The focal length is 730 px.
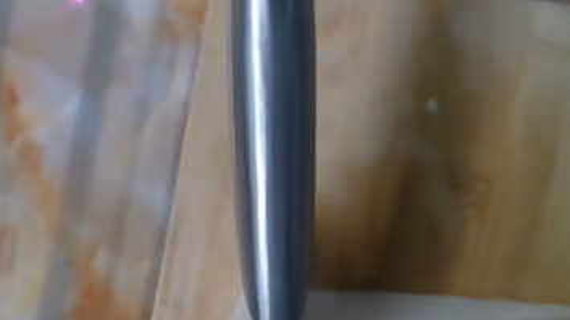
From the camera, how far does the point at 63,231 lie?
29.3cm

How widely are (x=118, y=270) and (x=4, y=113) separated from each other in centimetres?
7.6

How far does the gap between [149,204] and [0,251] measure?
2.48 inches

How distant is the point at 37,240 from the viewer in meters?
0.294

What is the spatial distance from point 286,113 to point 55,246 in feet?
0.582

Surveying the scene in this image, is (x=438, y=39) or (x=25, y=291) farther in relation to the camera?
(x=25, y=291)

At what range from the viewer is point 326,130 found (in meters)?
0.274

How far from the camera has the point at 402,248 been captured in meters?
0.281

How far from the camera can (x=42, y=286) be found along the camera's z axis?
0.296 meters

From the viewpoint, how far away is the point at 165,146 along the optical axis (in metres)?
0.288

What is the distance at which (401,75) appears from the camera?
27.2 cm

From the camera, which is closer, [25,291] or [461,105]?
[461,105]

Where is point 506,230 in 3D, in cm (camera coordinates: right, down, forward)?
(8.5, 2.7, 28.0)

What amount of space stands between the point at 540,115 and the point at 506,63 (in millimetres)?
24

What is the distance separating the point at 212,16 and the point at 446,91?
0.092 metres

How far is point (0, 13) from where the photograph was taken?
0.282 meters

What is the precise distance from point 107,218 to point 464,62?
152 mm

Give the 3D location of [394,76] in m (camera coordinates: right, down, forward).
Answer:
(0.041, -0.031, 0.272)

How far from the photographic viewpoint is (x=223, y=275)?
0.923 ft

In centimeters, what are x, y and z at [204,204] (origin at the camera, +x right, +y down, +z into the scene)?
(-3.1, 1.7, 27.9)

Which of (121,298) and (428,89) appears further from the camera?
(121,298)
